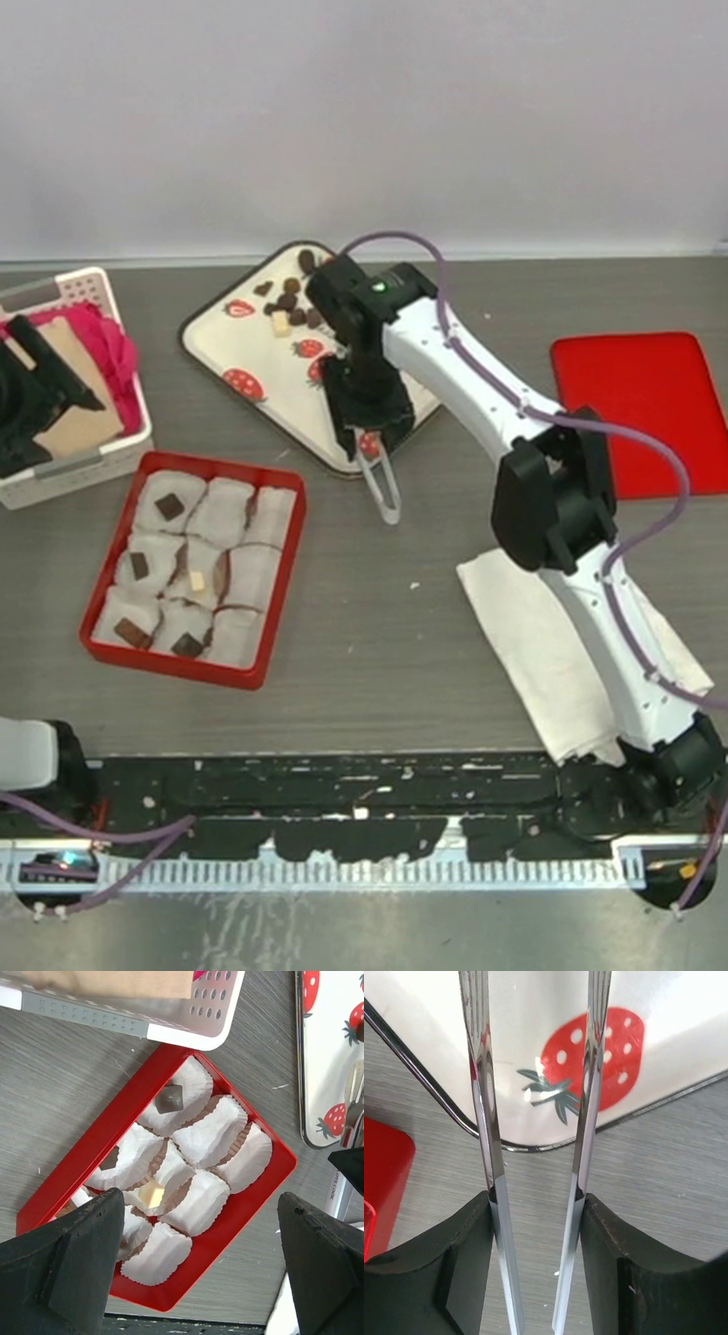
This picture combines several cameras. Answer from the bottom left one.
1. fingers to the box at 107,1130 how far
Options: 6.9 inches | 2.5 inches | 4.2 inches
6.9 inches
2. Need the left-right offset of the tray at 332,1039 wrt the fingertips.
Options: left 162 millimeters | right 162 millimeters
right 162 millimeters
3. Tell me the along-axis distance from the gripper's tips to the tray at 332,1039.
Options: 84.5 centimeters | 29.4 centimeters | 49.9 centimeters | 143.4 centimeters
29.4 centimeters
